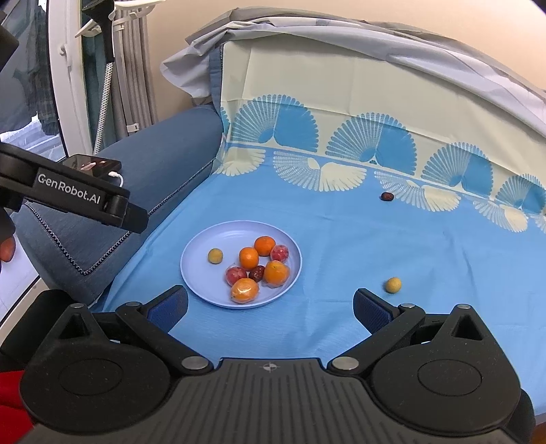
[INFO] closer to camera (pixel column 219, row 44 vs pixel column 383, row 371): pixel column 383, row 371
[INFO] pixel column 130, row 188 distance to camera: 41.4 cm
[INFO] pixel column 383, row 371 / pixel column 473, row 279 distance: 48.3 cm
